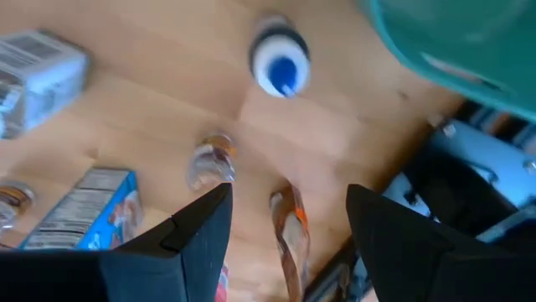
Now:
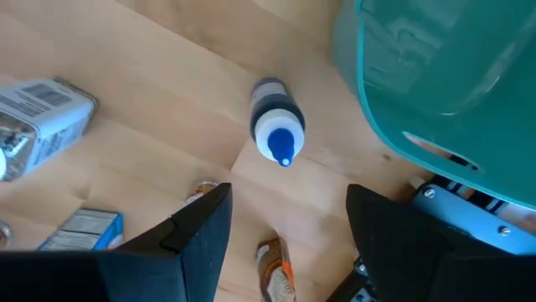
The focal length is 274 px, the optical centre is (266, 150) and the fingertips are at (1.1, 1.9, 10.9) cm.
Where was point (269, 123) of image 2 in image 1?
[269, 52]
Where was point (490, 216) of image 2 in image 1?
[515, 152]
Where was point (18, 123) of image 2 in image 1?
[6, 76]
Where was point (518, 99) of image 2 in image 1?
out of view
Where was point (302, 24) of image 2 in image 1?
out of view
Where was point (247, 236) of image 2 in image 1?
[259, 187]
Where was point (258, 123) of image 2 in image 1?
[257, 54]
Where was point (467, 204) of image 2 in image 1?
[491, 139]
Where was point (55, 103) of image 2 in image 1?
[43, 55]
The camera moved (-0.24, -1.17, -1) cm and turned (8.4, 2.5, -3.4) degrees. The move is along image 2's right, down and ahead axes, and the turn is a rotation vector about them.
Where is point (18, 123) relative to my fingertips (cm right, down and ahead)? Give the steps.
Match in image 1: (6, 76)
Lens distortion: small
Without the rotation = (6, 76) rotated by (-8.4, -2.5, 3.4) degrees = (-5, 100)
Shift in x = -5 - 18 = -23 px
Pixels from centre = -5 - 266 = -271 px
Depth = (focal length * move right - pixels from centre * move ahead) / shift = (274 * (-0.24) - (-271) * (-1)) / (-23) = (-65.76 - 271) / (-23) = -336.76 / (-23) = 14.6 cm
Right of the camera ≈ -13.4 cm
Down from the camera ≈ -1.4 cm
From the fingertips = (right, down, depth) - fingertips = (-13.4, -1.4, 14.6) - (1.1, 1.9, 10.9) = (-14.5, -3.3, 3.7) cm
Between the fingers? no
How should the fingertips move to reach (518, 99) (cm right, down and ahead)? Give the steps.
Match in image 1: out of view, so can't triangulate
Estimated depth ≈ 21.2 cm
Right of the camera ≈ 19.8 cm
Down from the camera ≈ -4.0 cm
From the fingertips = (right, down, depth) - fingertips = (19.8, -4.0, 21.2) - (1.1, 1.9, 10.9) = (18.7, -5.9, 10.3) cm
Between the fingers? no
